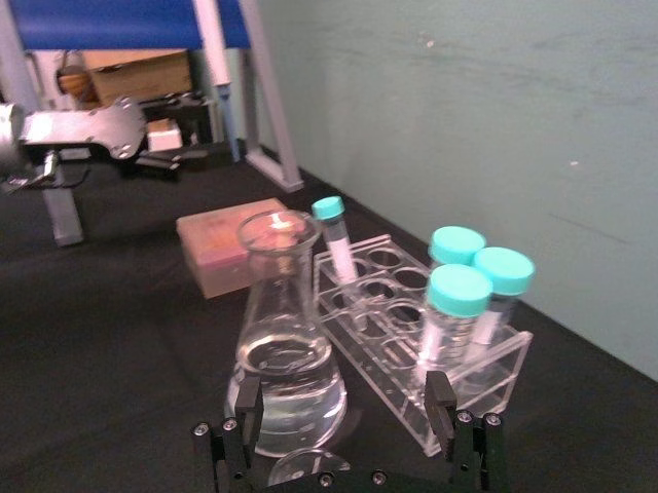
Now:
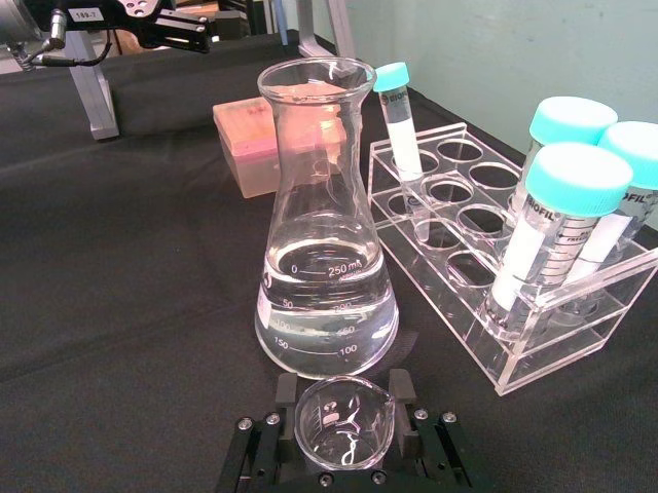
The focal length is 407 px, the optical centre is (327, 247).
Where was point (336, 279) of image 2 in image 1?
[295, 370]
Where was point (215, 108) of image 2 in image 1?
[179, 220]
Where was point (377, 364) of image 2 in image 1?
[332, 438]
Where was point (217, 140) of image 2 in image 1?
[179, 246]
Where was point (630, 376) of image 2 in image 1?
[524, 430]
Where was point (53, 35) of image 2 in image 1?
[47, 172]
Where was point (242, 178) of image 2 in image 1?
[205, 281]
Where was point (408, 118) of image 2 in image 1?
[344, 237]
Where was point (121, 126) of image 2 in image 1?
[86, 233]
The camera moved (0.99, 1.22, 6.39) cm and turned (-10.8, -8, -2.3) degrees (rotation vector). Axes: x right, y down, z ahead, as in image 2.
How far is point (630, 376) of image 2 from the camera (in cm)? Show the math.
In image 1: (524, 430)
Lens distortion: small
With the camera's turn undone = (524, 430) rotated by (10.8, 8, 2.3) degrees = (577, 363)
Disparity in x = 577 - 630 = -53 px
Pixels from centre = 577 - 327 = 250 px
Depth = (focal length * move right - pixels from centre * move ahead) / disparity = (407 * 0.99 - 250 * 6.39) / (-53) = (402.93 - 1597.5) / (-53) = -1194.57 / (-53) = 22.5 cm
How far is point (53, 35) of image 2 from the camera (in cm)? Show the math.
In image 1: (47, 172)
Lens distortion: small
With the camera's turn undone = (47, 172) rotated by (10.8, 8, 2.3) degrees = (116, 89)
Disparity in x = 116 - 53 = 63 px
Pixels from centre = 116 - 327 = -211 px
Depth = (focal length * move right - pixels from centre * move ahead) / disparity = (407 * 0.99 - (-211) * 6.39) / 63 = (402.93 - (-1348.29)) / 63 = 1751.22 / 63 = 27.8 cm
